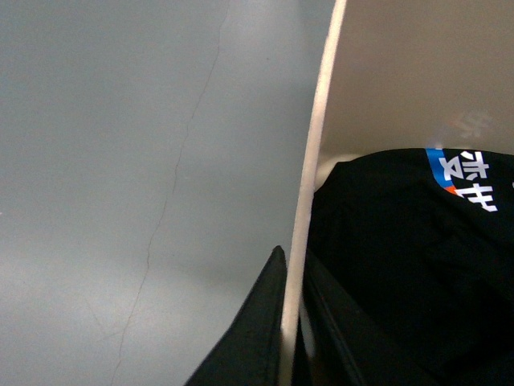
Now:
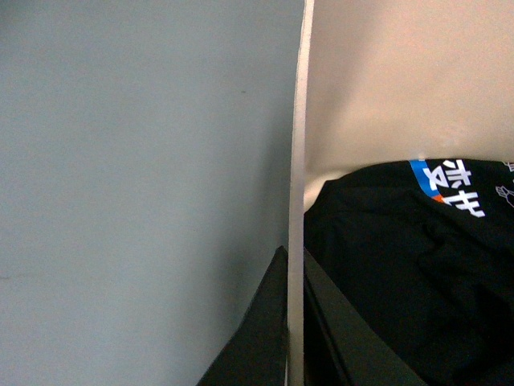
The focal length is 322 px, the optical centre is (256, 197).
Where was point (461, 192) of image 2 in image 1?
[475, 185]
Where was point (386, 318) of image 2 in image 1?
[386, 306]
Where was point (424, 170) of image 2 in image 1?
[440, 159]
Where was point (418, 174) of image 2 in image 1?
[433, 163]
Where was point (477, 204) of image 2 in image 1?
[490, 198]
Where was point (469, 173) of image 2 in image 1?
[487, 166]
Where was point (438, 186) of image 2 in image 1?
[452, 176]
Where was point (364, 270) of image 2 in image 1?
[368, 257]
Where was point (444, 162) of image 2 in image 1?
[462, 153]
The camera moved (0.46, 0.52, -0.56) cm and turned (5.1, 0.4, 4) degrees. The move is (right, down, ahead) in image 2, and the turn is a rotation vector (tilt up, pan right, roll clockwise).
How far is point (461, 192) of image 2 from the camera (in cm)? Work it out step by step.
Match in image 1: (475, 185)
Lens distortion: small
Without the rotation = (475, 185) rotated by (-5.1, -0.4, -4) degrees = (471, 199)
Disparity in x = 471 - 461 = 10 px
Pixels from centre = 471 - 256 = 215 px
Depth = (focal length * move right - pixels from centre * move ahead) / disparity = (322 * 0.46 - 215 * (-0.56)) / 10 = (148.12 - (-120.4)) / 10 = 268.52 / 10 = 26.9 cm
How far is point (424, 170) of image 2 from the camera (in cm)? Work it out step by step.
Match in image 1: (440, 159)
Lens distortion: small
Without the rotation = (440, 159) rotated by (-5.1, -0.4, -4) degrees = (433, 175)
Disparity in x = 433 - 424 = 9 px, too small to triangulate
Depth by eye ~ 28.2 cm
